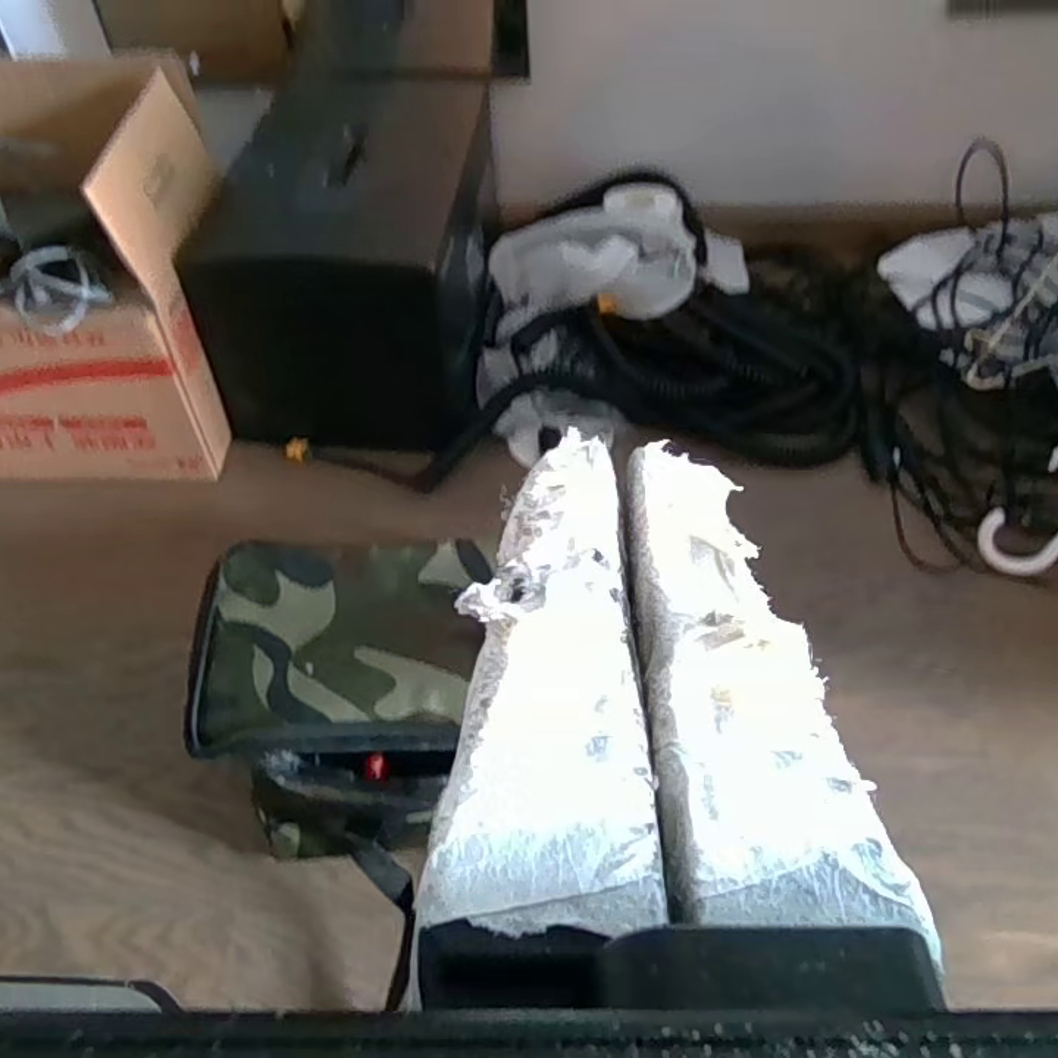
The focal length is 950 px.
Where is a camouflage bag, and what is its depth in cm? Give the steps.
Location: (332, 644)
Edges: (339, 547), (339, 853)
Apparent size = 853 - 547 = 306 px
True size ≈ 23.6 cm
Depth = focal length × true size / apparent size = 950 × 23.6 / 306 = 73.3 cm
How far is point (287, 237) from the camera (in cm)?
91.4
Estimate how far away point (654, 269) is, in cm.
109.8
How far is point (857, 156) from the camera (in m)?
1.217
